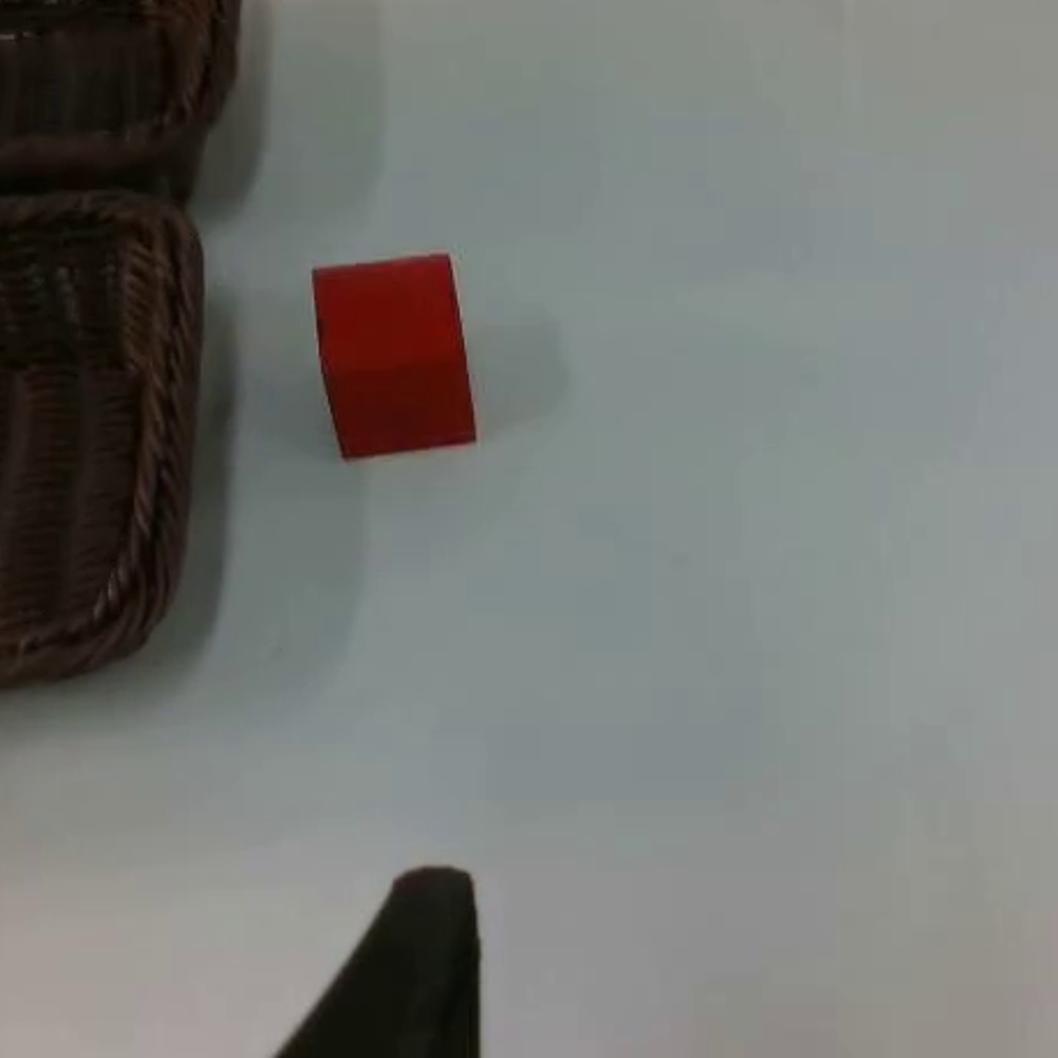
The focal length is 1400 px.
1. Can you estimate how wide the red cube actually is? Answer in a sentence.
The physical width of the red cube comes out to 4.8 centimetres.
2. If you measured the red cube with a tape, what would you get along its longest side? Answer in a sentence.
From one end to the other, the red cube is roughly 6.7 centimetres.
